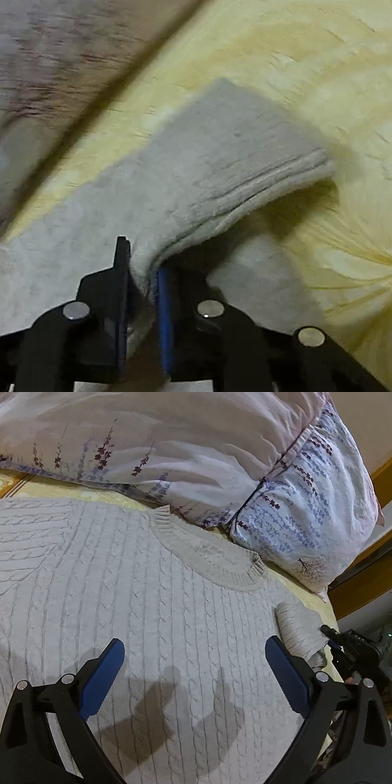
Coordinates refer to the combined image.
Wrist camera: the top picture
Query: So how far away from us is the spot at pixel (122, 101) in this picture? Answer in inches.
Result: 9.2
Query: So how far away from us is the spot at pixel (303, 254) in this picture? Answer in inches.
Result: 5.3
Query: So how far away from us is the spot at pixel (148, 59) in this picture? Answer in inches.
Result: 9.2
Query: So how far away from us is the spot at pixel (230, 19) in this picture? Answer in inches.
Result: 8.2
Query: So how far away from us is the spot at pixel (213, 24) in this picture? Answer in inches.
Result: 8.4
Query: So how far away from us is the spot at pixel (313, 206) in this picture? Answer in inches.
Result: 5.5
